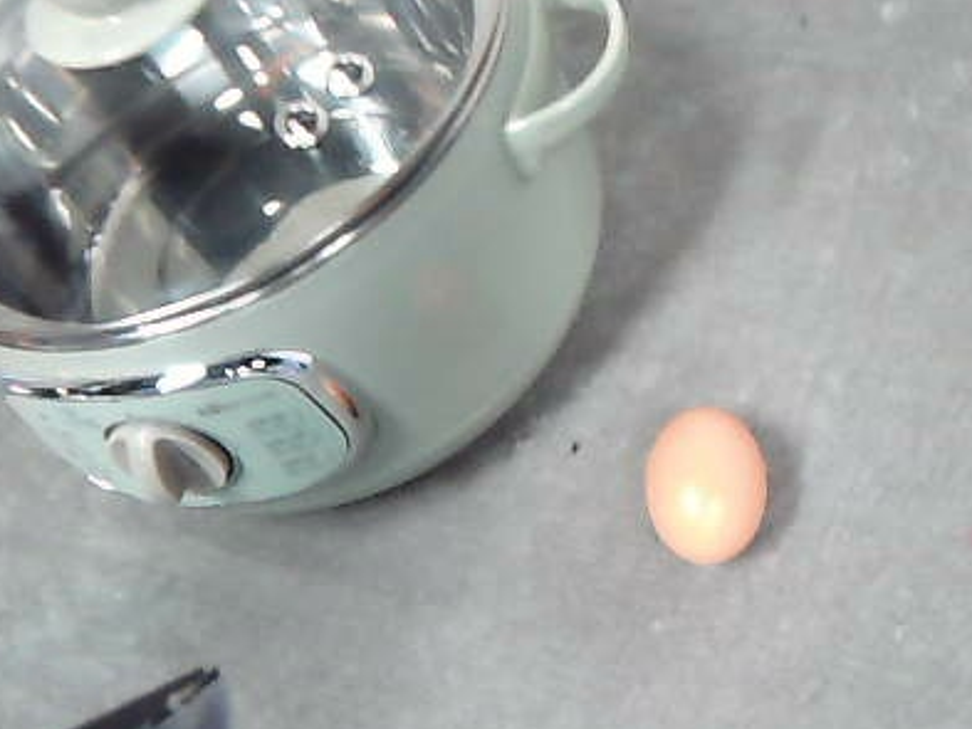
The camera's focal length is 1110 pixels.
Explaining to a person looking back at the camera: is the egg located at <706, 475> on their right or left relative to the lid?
left

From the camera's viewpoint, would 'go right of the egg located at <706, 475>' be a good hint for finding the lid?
no

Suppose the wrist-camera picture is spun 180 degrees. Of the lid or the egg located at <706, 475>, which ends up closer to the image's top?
the egg

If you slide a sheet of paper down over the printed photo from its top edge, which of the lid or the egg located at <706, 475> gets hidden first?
the lid

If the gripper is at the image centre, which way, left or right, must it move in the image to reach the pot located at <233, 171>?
left

